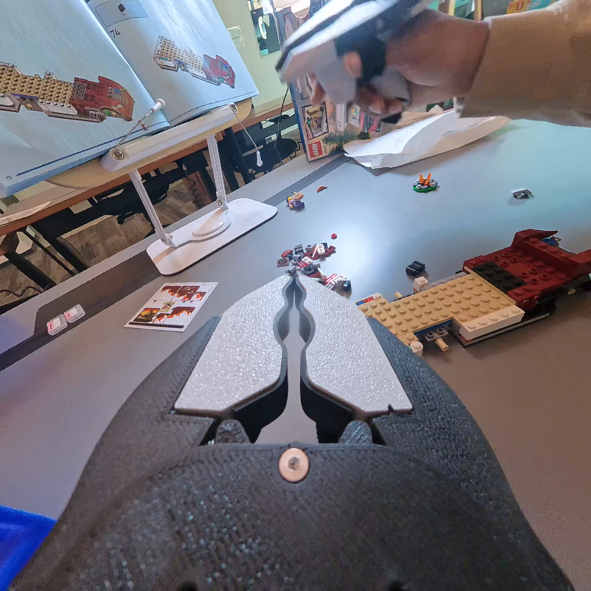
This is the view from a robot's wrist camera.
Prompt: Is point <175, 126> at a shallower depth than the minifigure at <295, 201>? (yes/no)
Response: Yes.

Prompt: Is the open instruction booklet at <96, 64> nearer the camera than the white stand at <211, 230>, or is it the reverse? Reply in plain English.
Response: That would be the open instruction booklet.

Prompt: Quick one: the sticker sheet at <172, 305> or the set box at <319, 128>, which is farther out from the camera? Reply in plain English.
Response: The set box is further away.

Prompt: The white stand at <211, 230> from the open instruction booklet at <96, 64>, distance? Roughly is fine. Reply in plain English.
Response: The distance is about 23 cm.

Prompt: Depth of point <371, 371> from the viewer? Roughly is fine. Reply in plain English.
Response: Approximately 7 cm.

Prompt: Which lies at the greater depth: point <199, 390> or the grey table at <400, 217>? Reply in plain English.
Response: My answer is the grey table at <400, 217>.

